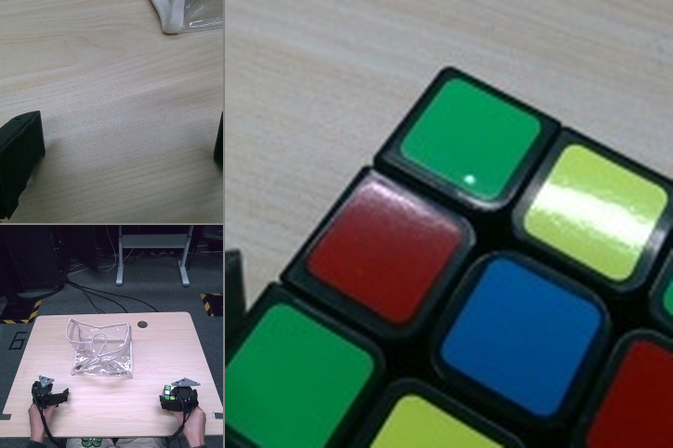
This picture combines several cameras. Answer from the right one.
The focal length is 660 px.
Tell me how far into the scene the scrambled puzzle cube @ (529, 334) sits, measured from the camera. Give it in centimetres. It's roughly 7.1 cm from the lens.
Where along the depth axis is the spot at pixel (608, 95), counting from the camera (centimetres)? It's 15.8 cm away.
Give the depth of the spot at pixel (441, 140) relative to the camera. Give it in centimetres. The camera is 8.0 cm from the spot at pixel (441, 140).
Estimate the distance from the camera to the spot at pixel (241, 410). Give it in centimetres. It's roughly 6.8 cm from the lens.
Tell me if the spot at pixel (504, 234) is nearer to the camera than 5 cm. no
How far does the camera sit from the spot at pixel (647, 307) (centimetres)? I'd estimate 7.3 cm.
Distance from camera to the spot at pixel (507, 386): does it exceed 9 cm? no
